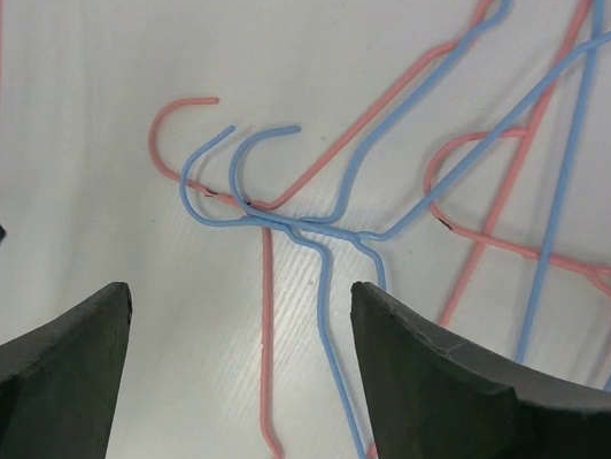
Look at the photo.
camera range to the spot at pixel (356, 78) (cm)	29.8
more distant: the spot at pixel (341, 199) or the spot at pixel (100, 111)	spot at pixel (100, 111)
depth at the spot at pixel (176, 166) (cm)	32.9
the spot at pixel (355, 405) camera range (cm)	29.0
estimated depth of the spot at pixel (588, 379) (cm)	26.0
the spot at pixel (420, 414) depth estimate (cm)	9.4
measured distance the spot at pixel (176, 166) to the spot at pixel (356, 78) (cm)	12.9
